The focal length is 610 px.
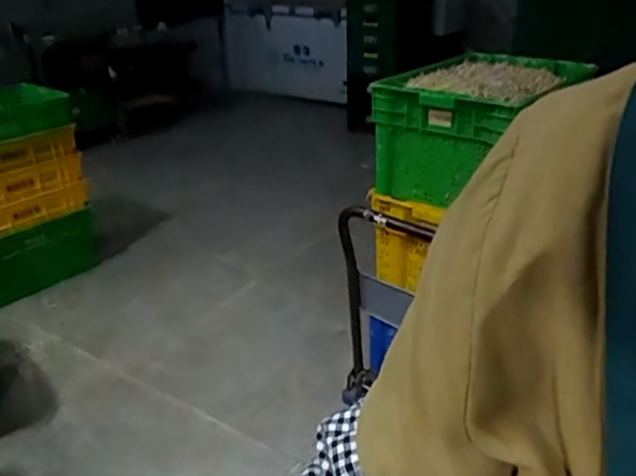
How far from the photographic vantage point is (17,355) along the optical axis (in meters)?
2.579

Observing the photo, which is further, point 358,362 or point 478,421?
point 358,362

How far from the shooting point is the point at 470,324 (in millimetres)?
219

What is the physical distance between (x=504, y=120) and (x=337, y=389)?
1.007m

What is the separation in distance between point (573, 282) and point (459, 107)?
1.370m

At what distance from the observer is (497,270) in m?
0.213

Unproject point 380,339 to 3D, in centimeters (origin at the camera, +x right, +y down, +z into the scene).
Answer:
(18.9, 30.4, 182.9)

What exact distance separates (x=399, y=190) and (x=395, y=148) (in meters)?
0.118

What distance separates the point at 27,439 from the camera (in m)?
2.125

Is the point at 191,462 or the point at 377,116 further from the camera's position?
the point at 191,462

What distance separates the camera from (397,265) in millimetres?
1741

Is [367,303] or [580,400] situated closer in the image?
[580,400]

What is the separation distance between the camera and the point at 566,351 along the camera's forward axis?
0.670ft

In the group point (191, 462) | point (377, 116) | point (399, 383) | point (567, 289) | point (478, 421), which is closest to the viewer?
point (567, 289)

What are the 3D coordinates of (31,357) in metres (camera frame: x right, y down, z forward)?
(-1.226, 0.511, 2.602)

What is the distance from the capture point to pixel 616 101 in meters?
0.210

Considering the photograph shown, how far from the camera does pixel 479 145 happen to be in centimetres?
158.8

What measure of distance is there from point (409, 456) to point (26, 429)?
7.305 feet

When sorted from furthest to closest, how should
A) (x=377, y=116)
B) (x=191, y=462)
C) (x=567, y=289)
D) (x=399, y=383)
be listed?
1. (x=191, y=462)
2. (x=377, y=116)
3. (x=399, y=383)
4. (x=567, y=289)

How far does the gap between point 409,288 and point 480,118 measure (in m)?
0.489

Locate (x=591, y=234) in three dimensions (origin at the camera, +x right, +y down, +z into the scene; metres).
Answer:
(0.090, -0.001, 0.199)

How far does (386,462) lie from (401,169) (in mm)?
1395

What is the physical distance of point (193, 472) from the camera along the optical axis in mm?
1819
